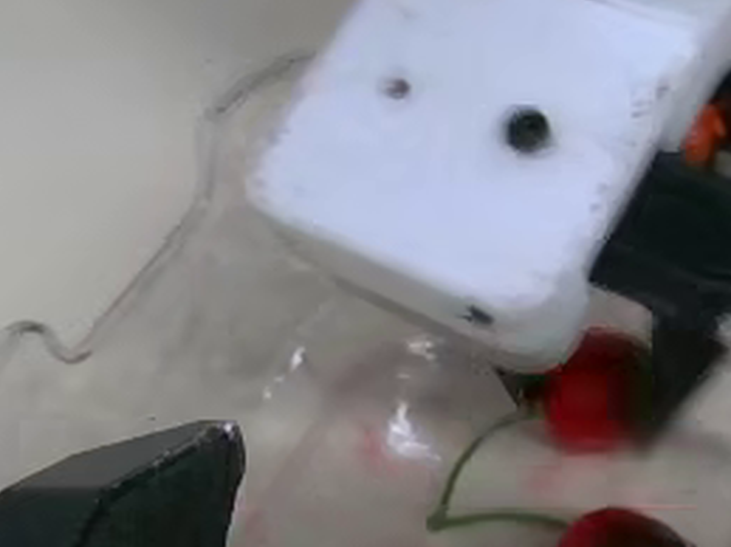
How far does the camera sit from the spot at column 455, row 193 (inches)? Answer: 5.3 inches.
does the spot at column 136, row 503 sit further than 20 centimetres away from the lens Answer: No.
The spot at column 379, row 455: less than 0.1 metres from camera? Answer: No.
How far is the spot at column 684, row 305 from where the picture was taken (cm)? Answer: 13.9 centimetres.
